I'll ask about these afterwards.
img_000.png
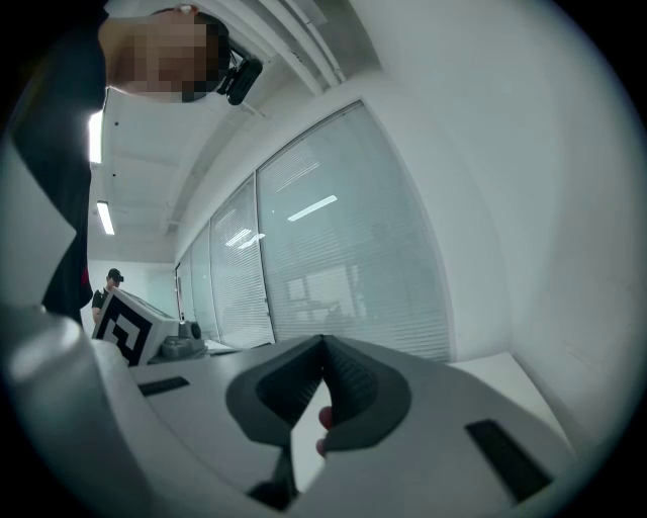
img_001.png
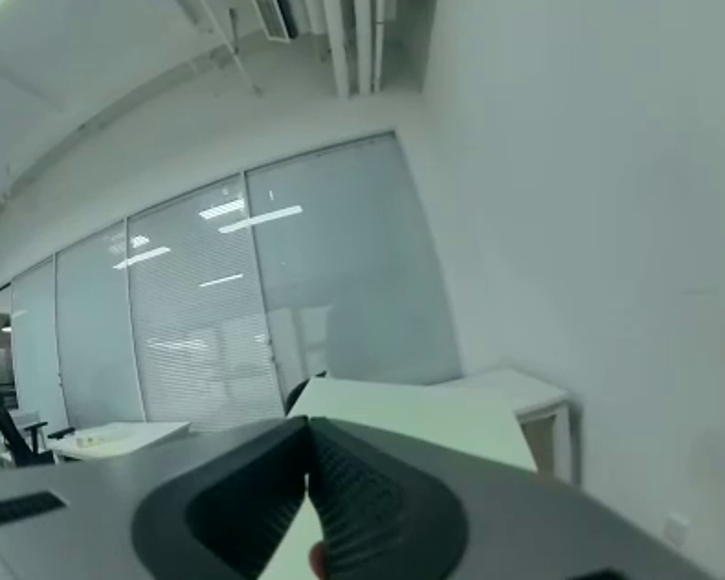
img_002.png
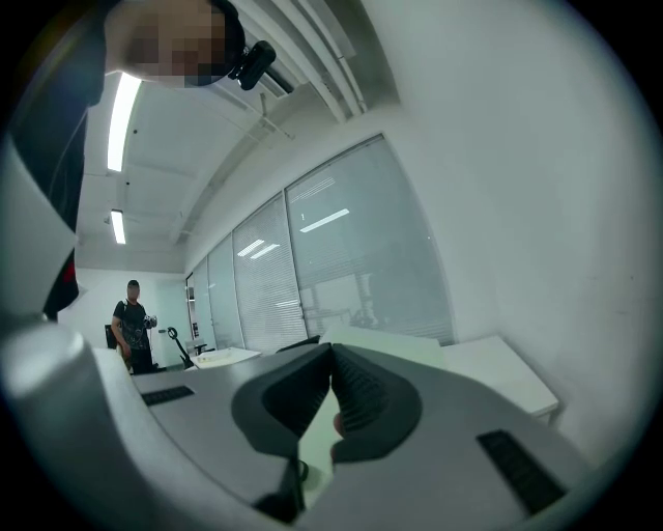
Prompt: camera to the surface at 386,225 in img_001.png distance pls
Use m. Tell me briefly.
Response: 1.604 metres, roughly.

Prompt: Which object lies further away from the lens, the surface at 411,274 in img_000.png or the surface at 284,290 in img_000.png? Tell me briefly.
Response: The surface at 284,290 in img_000.png, it's more distant.

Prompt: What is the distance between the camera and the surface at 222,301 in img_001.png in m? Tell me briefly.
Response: It's 1.548 metres away.

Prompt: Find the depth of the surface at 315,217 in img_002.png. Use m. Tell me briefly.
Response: Roughly 1.241 metres from the viewpoint.

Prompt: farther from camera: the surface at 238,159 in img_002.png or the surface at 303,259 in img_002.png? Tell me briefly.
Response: Looks like the surface at 238,159 in img_002.png.

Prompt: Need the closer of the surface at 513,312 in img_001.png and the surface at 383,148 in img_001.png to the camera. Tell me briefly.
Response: The surface at 513,312 in img_001.png, I think.

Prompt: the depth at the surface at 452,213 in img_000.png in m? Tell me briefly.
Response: The depth is 0.522 metres.

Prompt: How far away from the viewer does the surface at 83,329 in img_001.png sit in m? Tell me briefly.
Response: The depth is 1.524 metres.

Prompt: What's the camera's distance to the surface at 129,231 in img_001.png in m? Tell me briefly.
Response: I'd estimate 1.598 metres.

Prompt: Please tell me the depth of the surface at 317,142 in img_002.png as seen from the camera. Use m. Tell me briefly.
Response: 1.291 metres or so.

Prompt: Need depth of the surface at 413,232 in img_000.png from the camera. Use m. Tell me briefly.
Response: About 0.607 metres.

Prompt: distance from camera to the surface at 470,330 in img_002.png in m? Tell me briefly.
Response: Around 0.682 metres.

